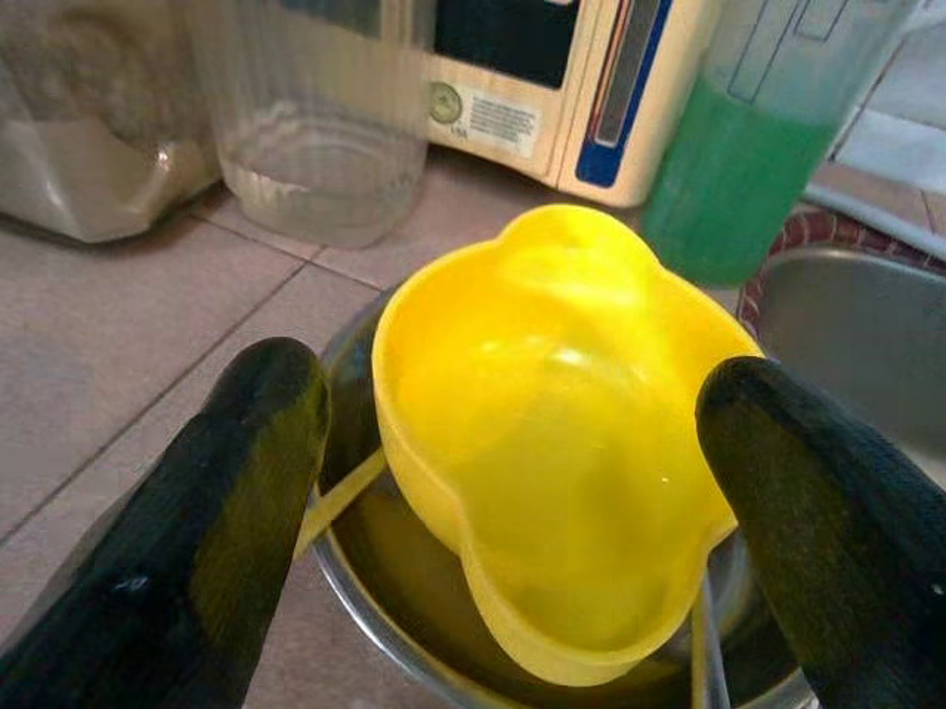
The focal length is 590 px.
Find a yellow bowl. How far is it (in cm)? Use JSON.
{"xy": [543, 358], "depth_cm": 20.7}
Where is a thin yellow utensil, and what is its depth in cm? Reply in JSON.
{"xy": [317, 520], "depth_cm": 14.4}
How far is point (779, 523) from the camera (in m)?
0.080
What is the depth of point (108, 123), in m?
0.210
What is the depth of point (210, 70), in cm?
22.4
